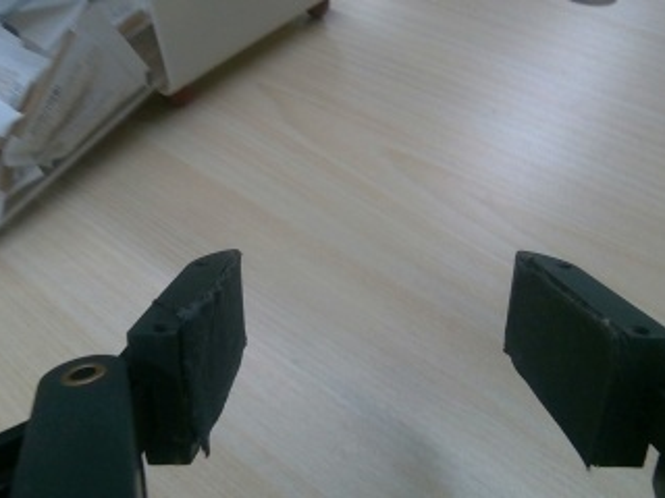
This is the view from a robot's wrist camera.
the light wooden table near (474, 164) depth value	9 inches
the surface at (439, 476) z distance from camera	5 inches
